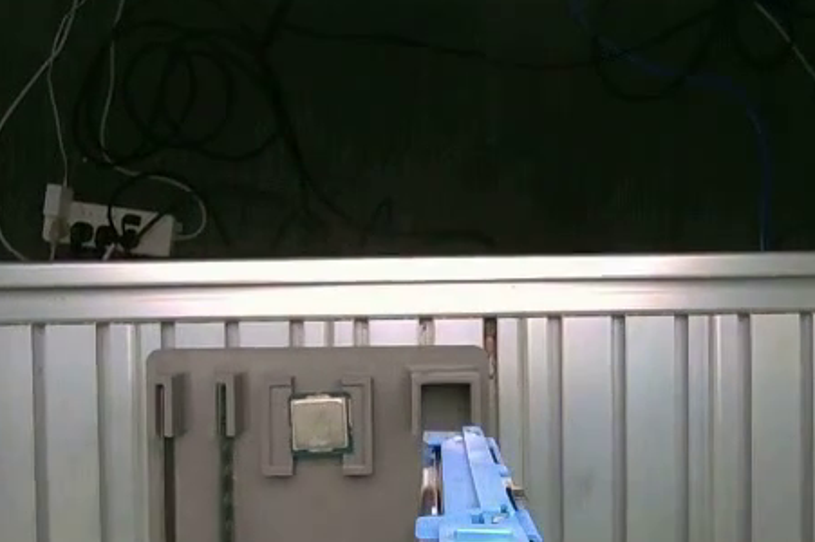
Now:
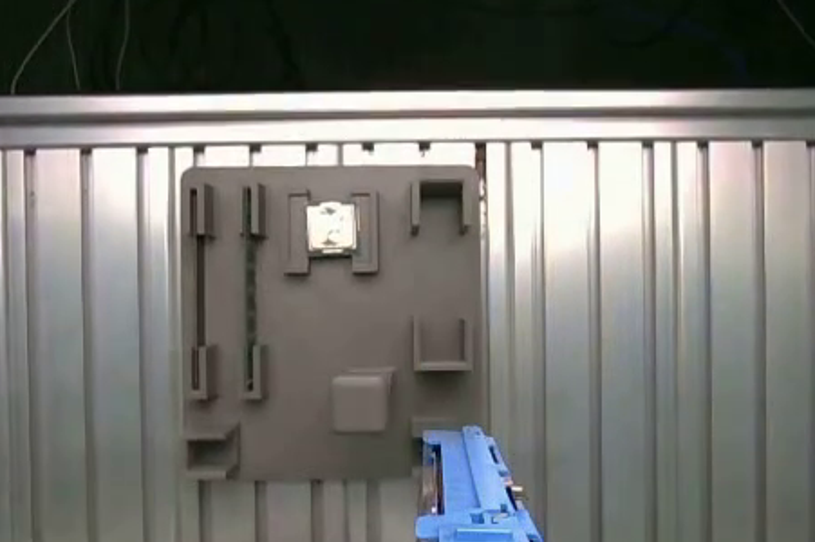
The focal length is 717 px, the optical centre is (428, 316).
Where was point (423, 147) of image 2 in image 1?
[424, 322]
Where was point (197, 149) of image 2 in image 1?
[166, 325]
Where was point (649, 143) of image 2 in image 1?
[683, 316]
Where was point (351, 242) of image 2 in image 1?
[341, 441]
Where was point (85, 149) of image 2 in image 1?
[38, 324]
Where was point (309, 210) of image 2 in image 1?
[294, 404]
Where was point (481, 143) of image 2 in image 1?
[491, 318]
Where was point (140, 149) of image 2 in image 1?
[100, 324]
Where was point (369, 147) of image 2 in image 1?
[363, 323]
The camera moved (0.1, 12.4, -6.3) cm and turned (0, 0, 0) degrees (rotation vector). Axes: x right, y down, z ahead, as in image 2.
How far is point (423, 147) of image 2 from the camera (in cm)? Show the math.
Same point in image 1: (424, 322)
Lens distortion: small
Corrected for the turn = (424, 322) rotated by (0, 0, 0) degrees = (424, 322)
Disparity in y = 322 - 147 = 175 px
Pixels from centre = 322 - 316 = 6 px
Depth = (focal length · move down - pixels from centre · move ahead) / disparity = (717 · 12.4 - 6 · (-6.3)) / 175 = (8890.8 - (-37.8)) / 175 = 8928.6 / 175 = 51.0 cm
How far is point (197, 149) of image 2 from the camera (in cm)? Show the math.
Same point in image 1: (166, 325)
Lens distortion: small
Corrected for the turn = (166, 325) rotated by (0, 0, 0) degrees = (166, 325)
Disparity in y = 325 - 149 = 176 px
Pixels from centre = 325 - 316 = 9 px
Depth = (focal length · move down - pixels from centre · move ahead) / disparity = (717 · 12.4 - 9 · (-6.3)) / 176 = (8890.8 - (-56.7)) / 176 = 8947.5 / 176 = 50.8 cm
